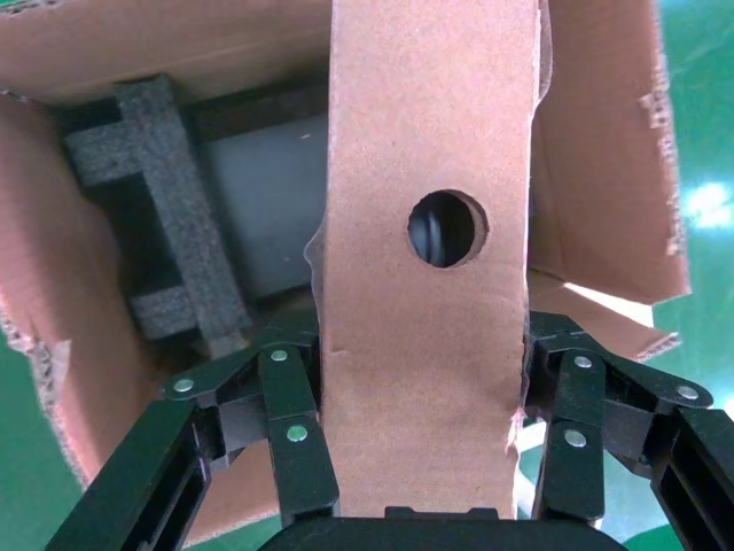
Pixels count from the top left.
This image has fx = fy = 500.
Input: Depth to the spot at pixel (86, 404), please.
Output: Roughly 31.7 centimetres
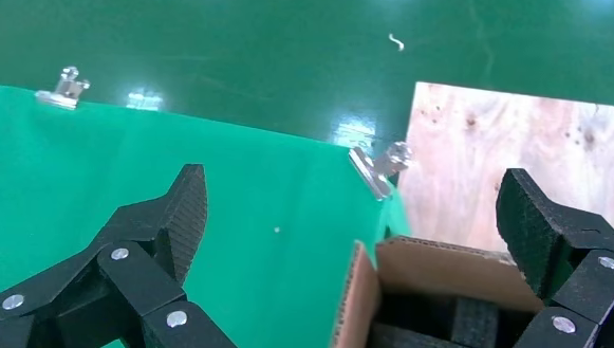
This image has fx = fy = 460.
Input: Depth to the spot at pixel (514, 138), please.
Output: Roughly 54.4 centimetres
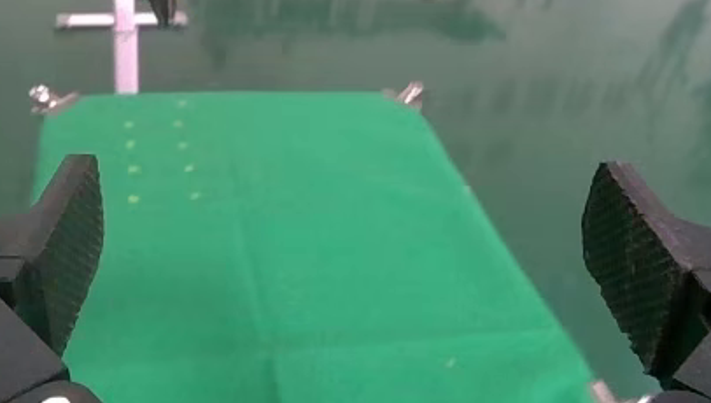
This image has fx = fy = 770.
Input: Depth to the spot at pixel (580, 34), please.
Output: Roughly 320.9 centimetres
